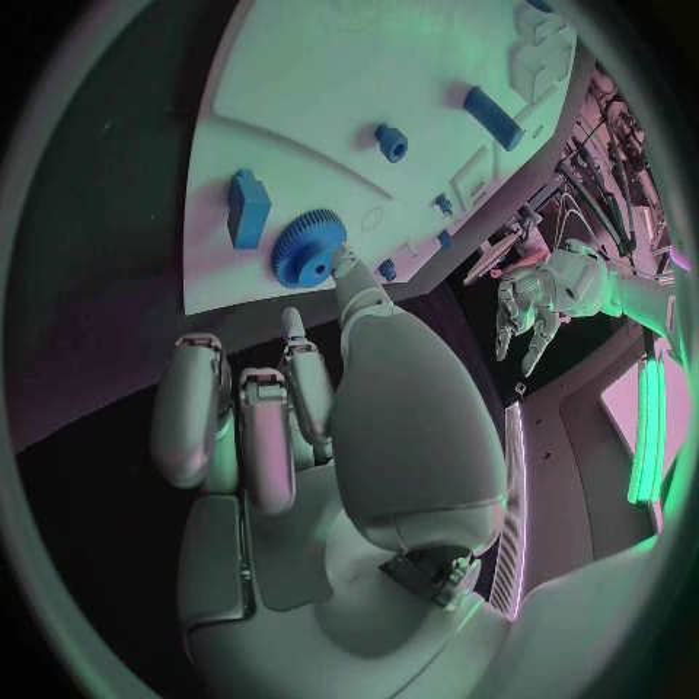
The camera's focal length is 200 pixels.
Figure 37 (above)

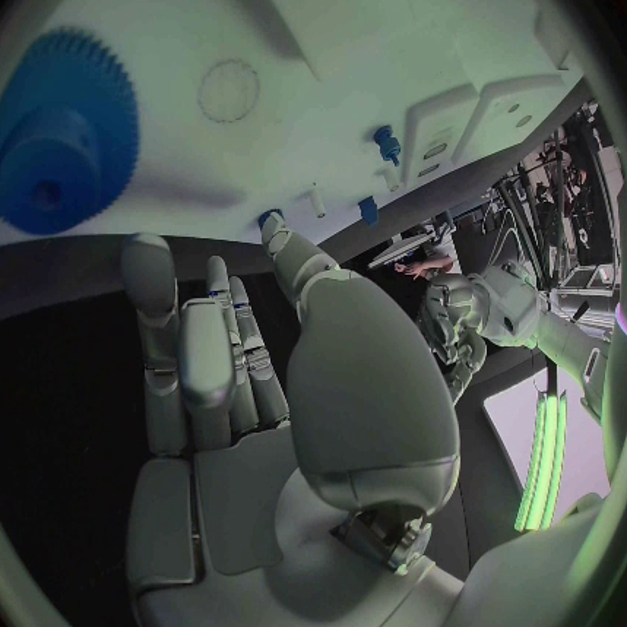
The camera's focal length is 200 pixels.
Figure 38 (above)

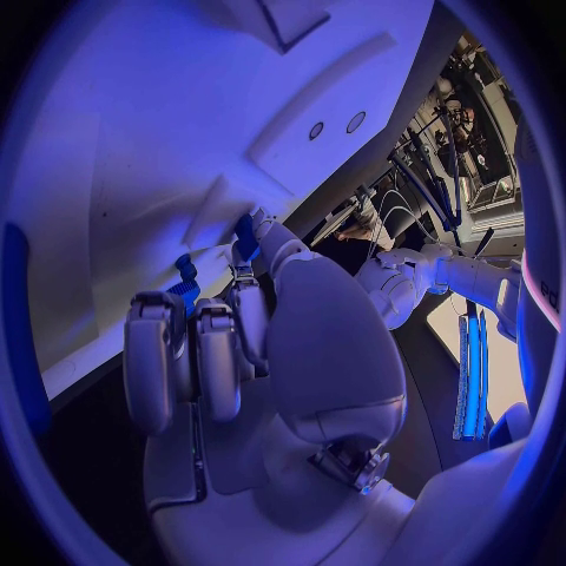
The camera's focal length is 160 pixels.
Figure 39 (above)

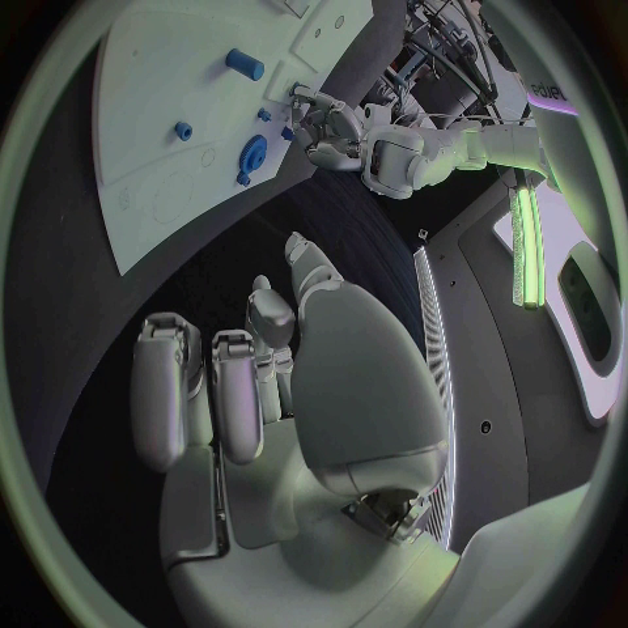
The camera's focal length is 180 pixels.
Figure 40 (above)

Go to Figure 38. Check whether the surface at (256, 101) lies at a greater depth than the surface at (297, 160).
No.

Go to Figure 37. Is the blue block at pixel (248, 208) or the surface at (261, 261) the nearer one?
the blue block at pixel (248, 208)

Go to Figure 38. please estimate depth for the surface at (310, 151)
I'd say 102 millimetres.

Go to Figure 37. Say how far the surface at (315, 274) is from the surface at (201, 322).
About 103 millimetres, straight-line.

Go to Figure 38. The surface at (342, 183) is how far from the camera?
I'd estimate 156 millimetres.

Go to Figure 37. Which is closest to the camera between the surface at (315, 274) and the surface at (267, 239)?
Closer: the surface at (267, 239)

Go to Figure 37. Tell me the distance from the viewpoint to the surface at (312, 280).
144 millimetres from the camera.

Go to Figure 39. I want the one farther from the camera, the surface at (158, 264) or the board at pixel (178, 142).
I think the surface at (158, 264).

